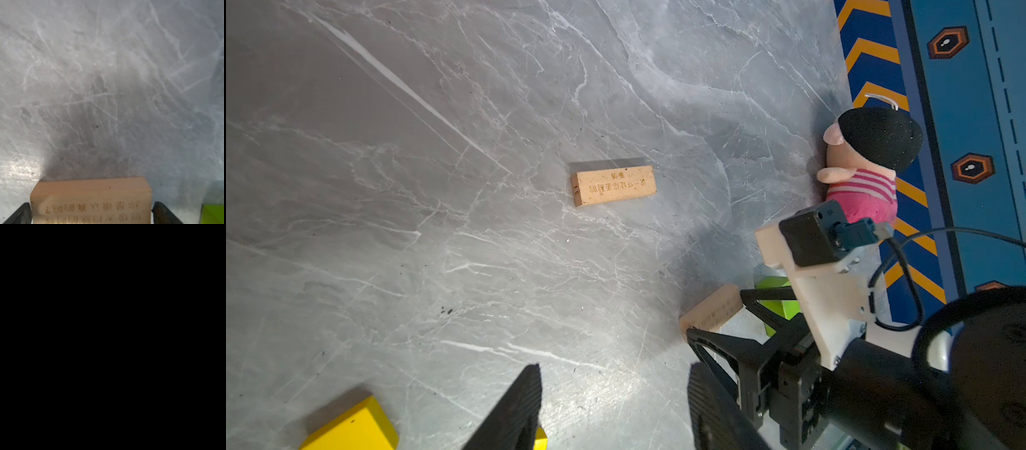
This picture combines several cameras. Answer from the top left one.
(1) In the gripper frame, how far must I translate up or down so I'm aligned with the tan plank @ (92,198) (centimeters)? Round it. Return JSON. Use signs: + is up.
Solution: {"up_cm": 1}
